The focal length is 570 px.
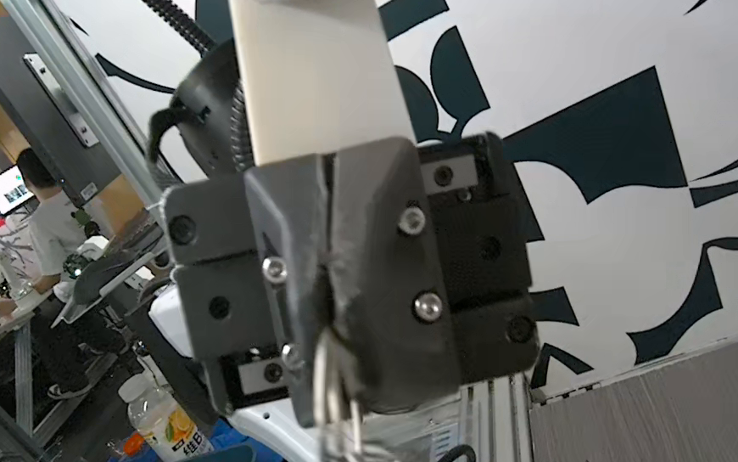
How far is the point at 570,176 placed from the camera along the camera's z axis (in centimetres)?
62.7

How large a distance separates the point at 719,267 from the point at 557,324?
19.9cm

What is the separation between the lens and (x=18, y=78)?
65.0 centimetres

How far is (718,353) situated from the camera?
23.31 inches

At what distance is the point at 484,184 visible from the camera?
6.72 inches

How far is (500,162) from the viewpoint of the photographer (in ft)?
0.557

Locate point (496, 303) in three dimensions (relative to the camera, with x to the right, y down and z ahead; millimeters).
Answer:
(36, 20, 157)

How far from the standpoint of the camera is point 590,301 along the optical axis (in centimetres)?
68.8

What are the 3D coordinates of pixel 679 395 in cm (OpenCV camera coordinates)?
(33.2, 16.6, 57.7)

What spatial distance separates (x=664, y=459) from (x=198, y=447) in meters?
0.672

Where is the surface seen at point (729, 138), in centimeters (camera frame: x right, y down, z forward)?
(38.2, -9.0, 58.0)

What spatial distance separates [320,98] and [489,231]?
60 mm

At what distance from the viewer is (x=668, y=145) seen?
0.594 meters

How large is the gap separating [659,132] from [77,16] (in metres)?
0.629

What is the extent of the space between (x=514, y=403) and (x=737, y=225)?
327 millimetres

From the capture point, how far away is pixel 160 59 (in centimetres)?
64.7

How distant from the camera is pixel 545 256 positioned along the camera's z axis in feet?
2.209

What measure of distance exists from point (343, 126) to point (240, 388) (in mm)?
80
